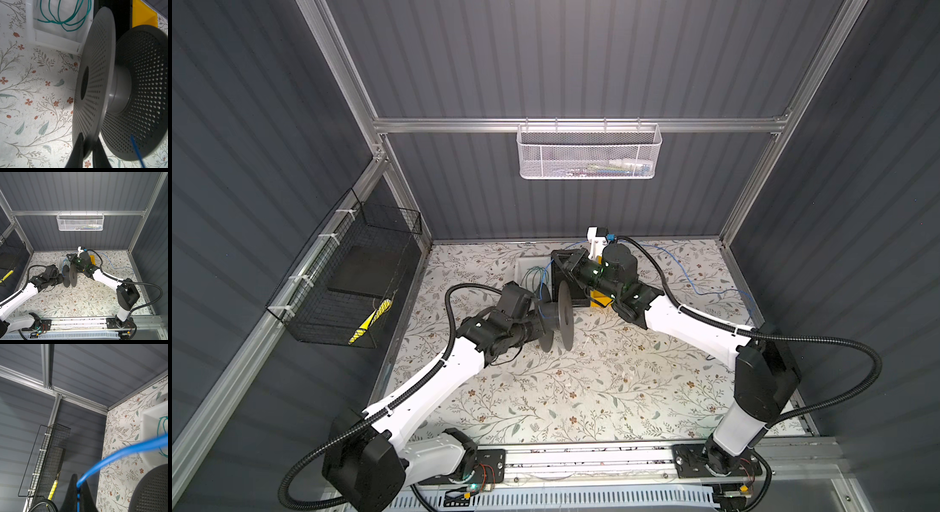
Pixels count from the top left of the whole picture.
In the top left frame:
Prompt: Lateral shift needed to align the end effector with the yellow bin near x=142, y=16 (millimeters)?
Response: Right by 191 mm.

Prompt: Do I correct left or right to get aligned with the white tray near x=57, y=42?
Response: Left.

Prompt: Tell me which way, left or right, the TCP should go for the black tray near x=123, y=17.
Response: Right.

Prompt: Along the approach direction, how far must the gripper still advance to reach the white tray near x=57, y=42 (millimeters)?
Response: Around 162 mm.

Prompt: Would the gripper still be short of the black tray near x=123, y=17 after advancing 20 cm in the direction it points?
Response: Yes.

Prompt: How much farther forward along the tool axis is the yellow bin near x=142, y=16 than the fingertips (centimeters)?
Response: Around 32.0 cm.

